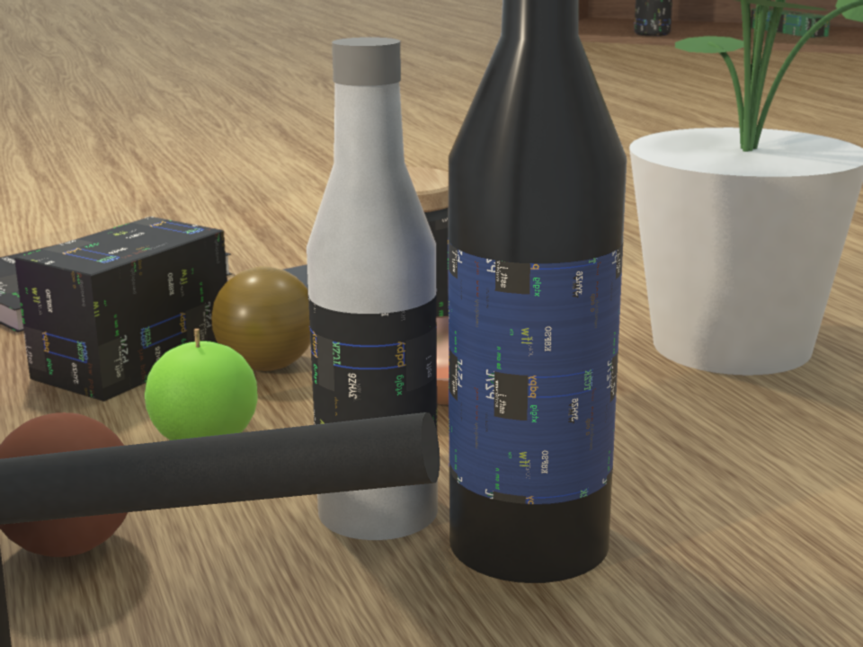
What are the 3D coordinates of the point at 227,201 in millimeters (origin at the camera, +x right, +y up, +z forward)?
(-199, 119, 1216)

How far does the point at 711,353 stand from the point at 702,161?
122 mm

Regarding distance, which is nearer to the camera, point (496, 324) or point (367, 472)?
point (367, 472)

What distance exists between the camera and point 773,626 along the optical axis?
52.3 cm

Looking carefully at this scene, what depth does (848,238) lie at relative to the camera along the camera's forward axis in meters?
1.076

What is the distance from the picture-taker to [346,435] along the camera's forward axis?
37.6cm

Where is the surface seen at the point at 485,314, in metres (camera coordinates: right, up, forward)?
(0.023, 0.004, 0.521)

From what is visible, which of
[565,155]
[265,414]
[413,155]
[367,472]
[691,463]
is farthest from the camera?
[413,155]

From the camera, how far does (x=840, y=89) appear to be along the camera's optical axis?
1.813 m

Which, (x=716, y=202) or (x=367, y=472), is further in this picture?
(x=716, y=202)

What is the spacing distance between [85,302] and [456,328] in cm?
29.1

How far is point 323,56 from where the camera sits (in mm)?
2193

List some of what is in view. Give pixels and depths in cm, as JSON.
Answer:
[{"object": "box", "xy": [118, 303], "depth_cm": 74.8}]

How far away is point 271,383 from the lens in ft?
2.556

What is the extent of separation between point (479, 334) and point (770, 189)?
0.278 m

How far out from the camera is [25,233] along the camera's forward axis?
3.654ft

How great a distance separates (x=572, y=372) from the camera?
20.66 inches

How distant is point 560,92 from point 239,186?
819 millimetres
